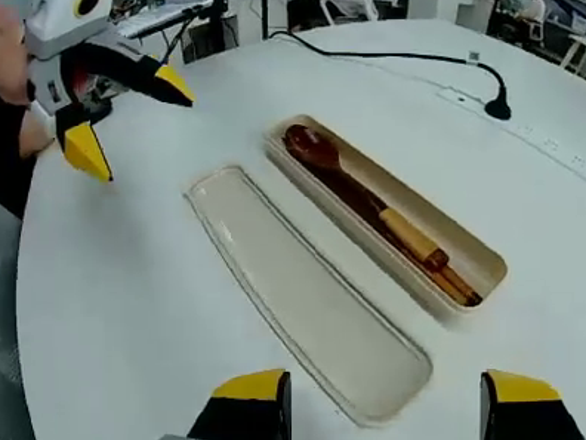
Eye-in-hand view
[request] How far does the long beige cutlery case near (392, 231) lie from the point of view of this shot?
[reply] 19.3 centimeters.
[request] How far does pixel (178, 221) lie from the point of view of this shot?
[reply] 25.2 centimeters.
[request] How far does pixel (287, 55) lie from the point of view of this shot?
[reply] 53.2 centimeters.
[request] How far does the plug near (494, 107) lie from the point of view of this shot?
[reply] 32.3 centimeters.
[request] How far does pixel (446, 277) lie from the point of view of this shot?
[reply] 17.0 centimeters.
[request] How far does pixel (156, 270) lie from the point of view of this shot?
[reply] 22.0 centimeters.
